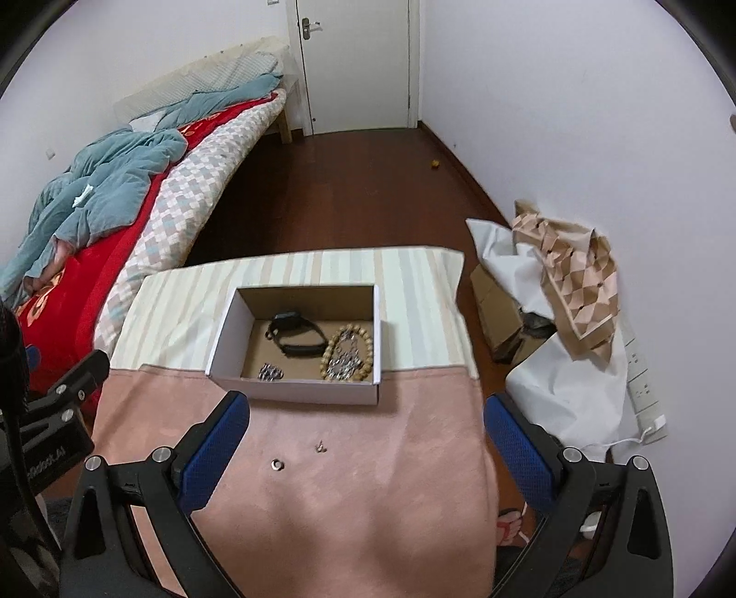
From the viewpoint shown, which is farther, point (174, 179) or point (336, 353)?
point (174, 179)

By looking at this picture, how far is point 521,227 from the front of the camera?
76.1 cm

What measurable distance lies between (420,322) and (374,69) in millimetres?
2181

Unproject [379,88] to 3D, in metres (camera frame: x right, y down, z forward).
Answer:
(0.107, -1.736, 1.686)

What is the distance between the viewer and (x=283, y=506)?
243 mm

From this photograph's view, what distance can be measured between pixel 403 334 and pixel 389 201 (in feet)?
3.68

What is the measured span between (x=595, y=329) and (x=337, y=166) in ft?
5.25

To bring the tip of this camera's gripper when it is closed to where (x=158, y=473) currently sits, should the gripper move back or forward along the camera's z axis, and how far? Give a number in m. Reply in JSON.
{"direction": "back", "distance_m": 0.077}

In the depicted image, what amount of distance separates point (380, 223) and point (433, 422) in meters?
1.06

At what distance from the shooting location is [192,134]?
0.98 meters

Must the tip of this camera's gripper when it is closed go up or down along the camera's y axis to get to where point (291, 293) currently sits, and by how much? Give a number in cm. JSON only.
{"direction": "up", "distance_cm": 6.0}

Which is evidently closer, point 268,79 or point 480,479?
point 480,479

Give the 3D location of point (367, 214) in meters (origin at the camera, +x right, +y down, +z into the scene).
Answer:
(0.007, -0.456, 1.260)

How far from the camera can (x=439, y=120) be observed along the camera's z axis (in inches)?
61.75

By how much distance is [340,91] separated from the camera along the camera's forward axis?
5.525 feet

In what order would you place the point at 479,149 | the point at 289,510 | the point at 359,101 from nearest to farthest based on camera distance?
the point at 289,510, the point at 479,149, the point at 359,101

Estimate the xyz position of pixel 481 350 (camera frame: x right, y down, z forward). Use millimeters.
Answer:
(361, 119, 832)

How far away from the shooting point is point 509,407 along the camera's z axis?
0.09 metres

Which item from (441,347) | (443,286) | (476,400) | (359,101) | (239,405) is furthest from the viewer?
(359,101)

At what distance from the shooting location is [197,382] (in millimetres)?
329

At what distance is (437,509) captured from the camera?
0.24 m

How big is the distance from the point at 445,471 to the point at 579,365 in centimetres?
54.2

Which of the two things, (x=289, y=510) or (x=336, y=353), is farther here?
(x=336, y=353)

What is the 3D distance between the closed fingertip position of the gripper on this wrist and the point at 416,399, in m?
0.20

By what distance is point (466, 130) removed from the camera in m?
1.25

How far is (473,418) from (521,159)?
3.331ft

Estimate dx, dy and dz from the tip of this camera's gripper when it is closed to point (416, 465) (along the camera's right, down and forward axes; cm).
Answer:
(5.2, 12.7, 13.9)
